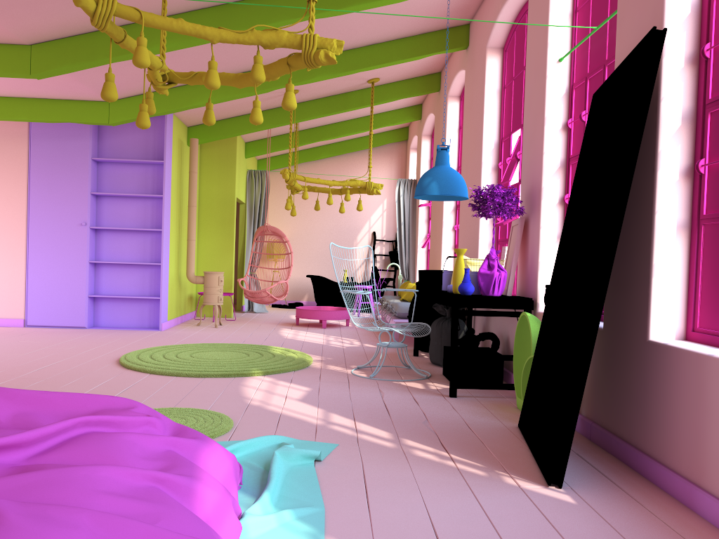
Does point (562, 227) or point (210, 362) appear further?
point (210, 362)

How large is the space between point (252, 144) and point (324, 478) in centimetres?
963

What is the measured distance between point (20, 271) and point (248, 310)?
443 cm

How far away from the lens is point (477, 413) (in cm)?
448

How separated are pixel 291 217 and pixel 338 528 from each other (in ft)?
39.1

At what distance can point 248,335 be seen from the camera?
27.7ft

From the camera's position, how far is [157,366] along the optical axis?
5597 millimetres

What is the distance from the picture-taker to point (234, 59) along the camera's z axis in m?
7.26

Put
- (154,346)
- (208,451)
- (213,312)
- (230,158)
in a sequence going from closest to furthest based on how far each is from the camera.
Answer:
(208,451) → (154,346) → (213,312) → (230,158)

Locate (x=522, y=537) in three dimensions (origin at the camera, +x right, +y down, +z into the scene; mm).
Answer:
(638, 1024, 2446)

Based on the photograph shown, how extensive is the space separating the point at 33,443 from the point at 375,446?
1.95 meters

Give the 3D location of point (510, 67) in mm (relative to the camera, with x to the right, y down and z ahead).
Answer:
(1645, -2273, 6770)

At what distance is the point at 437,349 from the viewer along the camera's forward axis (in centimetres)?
645

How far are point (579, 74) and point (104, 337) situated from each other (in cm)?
614

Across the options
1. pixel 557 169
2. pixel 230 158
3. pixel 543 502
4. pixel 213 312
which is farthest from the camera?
pixel 230 158

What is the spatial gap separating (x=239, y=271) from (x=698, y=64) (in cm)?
988

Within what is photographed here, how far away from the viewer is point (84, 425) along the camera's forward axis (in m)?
2.30

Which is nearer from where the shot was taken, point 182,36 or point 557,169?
point 557,169

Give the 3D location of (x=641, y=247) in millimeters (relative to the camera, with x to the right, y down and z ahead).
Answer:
(1522, -158, 3361)

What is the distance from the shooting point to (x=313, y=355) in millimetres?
6903

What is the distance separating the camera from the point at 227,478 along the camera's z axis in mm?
2594

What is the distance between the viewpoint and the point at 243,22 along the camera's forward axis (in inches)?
227

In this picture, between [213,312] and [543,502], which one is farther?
[213,312]
